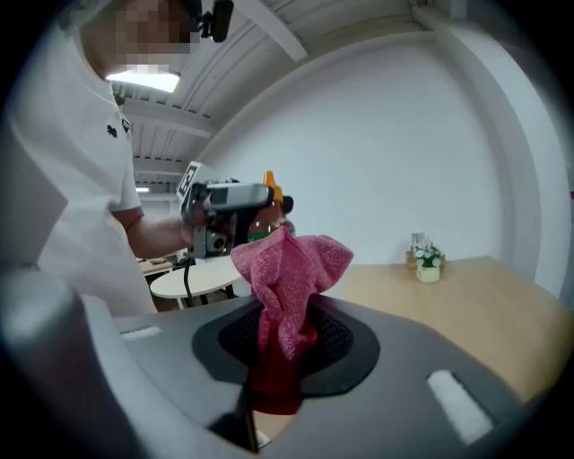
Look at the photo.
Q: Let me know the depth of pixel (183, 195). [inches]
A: 6.9 in
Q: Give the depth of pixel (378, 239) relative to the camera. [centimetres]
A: 79.5 cm
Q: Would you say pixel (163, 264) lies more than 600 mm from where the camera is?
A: yes
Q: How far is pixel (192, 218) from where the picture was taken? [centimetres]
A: 16.9 cm
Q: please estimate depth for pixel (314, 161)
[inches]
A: 39.6 in
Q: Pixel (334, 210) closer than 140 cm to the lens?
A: yes
